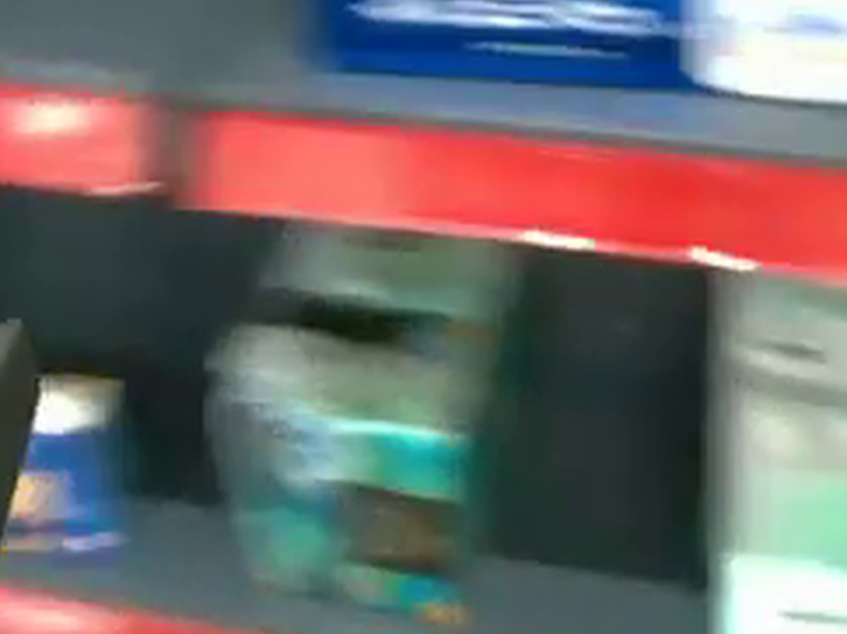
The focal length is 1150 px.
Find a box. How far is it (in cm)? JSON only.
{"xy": [365, 352], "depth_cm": 64.6}
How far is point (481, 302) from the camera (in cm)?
68.4
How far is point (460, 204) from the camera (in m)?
0.452
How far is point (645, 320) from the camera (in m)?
0.874
